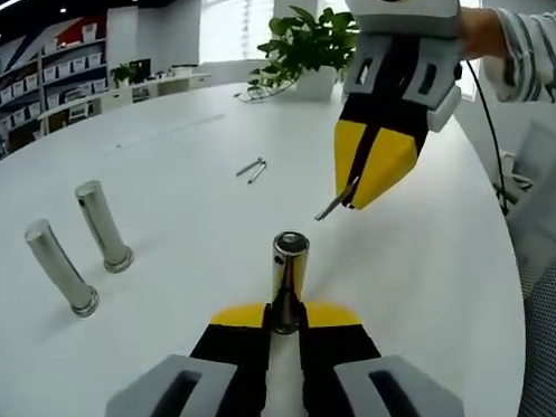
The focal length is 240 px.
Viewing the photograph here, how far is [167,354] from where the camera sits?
0.325ft

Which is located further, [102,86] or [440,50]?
[102,86]

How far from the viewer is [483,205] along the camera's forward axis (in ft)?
0.776

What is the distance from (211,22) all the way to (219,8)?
11.97 inches

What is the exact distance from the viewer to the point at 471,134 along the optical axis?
5.350 ft

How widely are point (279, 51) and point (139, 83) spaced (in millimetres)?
2969

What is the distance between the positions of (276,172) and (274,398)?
23.1 centimetres

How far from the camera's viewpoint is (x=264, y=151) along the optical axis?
330 millimetres

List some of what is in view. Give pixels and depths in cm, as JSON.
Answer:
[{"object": "pin", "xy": [288, 259], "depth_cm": 8.4}]

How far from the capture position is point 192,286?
140mm

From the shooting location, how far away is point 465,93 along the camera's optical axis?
1.520m

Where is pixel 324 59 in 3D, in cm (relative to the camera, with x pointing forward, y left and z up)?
(64.5, -15.1, 47.9)

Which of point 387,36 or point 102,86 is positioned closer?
point 387,36

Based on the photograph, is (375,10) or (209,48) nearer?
(375,10)

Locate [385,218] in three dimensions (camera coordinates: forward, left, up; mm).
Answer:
(208, -101, -10)

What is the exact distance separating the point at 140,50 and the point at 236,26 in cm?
259.1

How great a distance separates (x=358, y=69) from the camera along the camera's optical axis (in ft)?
0.439

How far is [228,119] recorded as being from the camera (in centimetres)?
48.7
